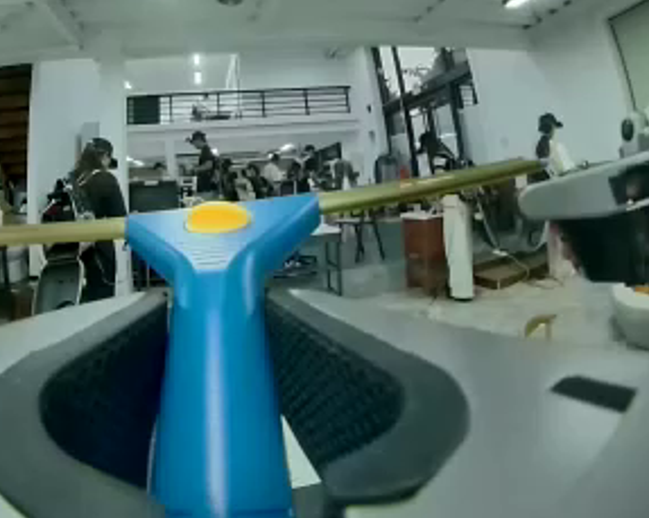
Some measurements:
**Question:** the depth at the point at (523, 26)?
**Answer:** The point at (523, 26) appears at a camera distance of 381.3cm.

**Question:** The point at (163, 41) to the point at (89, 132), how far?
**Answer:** The point at (89, 132) lies at a distance from the point at (163, 41) of about 180.2cm.

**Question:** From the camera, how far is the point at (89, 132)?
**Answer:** The point at (89, 132) lies at roughly 332.8cm from the camera.

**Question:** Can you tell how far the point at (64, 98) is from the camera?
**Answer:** Looking through the camera, the point at (64, 98) is about 272.9cm away.

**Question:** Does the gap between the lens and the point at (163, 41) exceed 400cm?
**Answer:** no

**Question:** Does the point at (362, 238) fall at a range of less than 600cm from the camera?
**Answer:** yes

